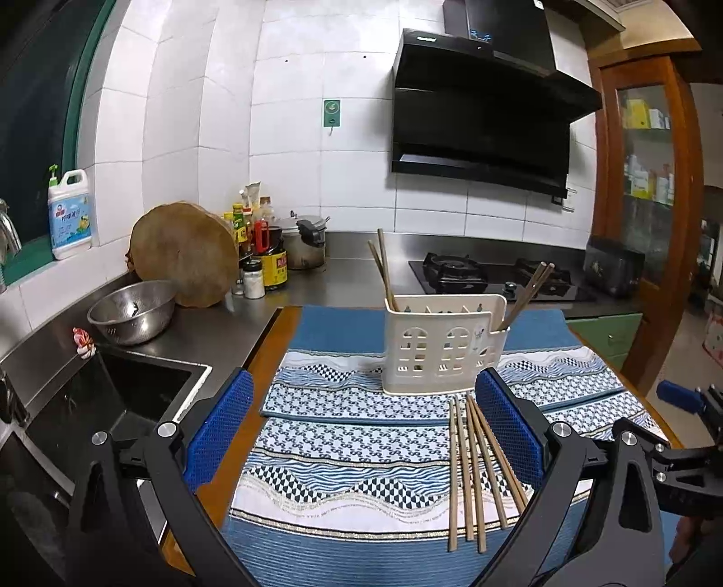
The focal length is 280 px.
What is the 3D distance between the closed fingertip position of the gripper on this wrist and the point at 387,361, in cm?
27.8

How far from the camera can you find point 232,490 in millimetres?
236

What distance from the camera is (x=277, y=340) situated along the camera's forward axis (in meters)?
0.566

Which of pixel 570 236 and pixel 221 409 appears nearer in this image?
pixel 221 409

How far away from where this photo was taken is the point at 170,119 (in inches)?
23.88

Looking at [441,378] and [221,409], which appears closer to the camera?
[221,409]

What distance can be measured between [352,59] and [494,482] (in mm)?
1421

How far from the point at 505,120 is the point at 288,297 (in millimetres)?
1144

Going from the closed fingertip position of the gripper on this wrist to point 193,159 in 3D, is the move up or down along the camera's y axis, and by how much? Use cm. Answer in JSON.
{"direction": "up", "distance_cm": 44.4}

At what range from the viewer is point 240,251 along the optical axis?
2.490 feet

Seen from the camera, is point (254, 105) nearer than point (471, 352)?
No

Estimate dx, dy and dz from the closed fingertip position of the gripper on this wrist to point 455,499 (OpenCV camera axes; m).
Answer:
(0.101, 0.197, 0.104)

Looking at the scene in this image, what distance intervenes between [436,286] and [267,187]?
82.9 centimetres

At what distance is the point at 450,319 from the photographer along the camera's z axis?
35.9 centimetres

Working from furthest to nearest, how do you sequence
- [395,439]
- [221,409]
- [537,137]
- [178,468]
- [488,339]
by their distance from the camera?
1. [537,137]
2. [488,339]
3. [395,439]
4. [221,409]
5. [178,468]

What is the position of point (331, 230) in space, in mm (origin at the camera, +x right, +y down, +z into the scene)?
(-144, -272, 1201)

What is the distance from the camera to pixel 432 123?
96.2cm

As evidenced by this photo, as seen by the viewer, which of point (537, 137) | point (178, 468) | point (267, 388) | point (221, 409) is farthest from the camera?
point (537, 137)

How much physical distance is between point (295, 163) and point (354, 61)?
55.2 cm

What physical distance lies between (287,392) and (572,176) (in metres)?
1.601

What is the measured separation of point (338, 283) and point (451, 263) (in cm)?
43.4

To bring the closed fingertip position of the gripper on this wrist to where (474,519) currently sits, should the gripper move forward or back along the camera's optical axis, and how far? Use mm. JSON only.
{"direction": "forward", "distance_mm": 77}

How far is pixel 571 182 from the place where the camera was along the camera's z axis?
109.5cm

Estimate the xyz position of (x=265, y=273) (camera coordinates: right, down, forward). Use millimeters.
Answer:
(-302, -57, 816)

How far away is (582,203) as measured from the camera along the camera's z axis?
1.134 m

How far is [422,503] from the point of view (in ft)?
0.779

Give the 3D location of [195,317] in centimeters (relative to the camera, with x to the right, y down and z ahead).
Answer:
(-45.9, 6.9, 65.5)
